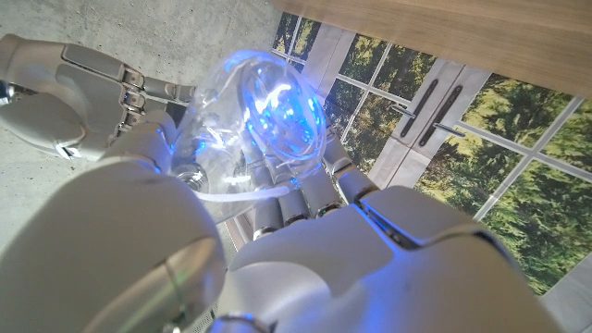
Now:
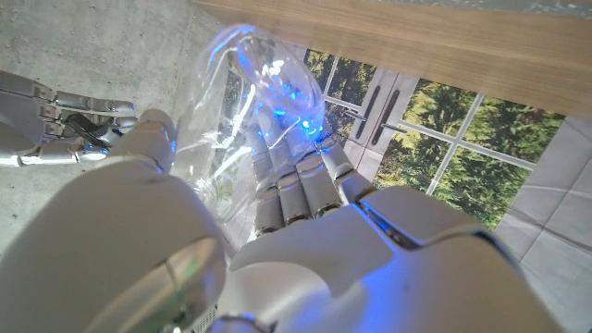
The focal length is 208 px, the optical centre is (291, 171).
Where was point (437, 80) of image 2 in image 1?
[516, 76]
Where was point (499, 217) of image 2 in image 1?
[581, 256]
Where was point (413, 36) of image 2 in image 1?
[501, 13]
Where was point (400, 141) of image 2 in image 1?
[454, 146]
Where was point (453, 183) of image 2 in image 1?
[519, 203]
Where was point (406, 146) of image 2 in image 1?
[462, 152]
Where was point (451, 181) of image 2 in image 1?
[517, 201]
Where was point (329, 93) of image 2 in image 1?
[375, 84]
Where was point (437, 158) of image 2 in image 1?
[502, 171]
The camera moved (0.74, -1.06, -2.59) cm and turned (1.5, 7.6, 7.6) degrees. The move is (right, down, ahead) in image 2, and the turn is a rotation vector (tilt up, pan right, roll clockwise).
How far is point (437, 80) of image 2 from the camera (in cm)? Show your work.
In image 1: (516, 76)
Lens distortion: small, but non-square pixels can throw off triangulation
Depth by eye ≈ 41.7 cm
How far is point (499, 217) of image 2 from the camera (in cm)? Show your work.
In image 1: (581, 256)
Lens distortion: small, but non-square pixels can throw off triangulation
Depth by eye ≈ 37.7 cm
